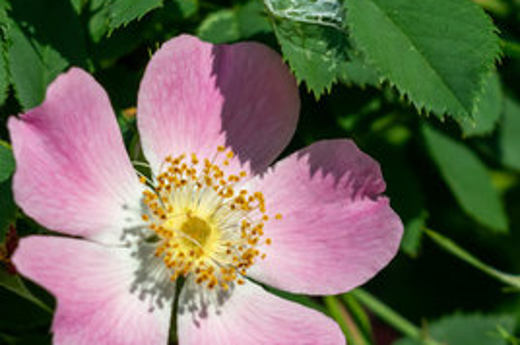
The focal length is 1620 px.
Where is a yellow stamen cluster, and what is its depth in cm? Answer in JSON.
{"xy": [206, 219], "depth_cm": 21.0}
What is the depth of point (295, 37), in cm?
19.1
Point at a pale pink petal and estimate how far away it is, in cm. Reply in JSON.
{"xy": [74, 161], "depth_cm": 19.0}
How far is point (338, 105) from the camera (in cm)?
22.0
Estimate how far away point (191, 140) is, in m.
0.20
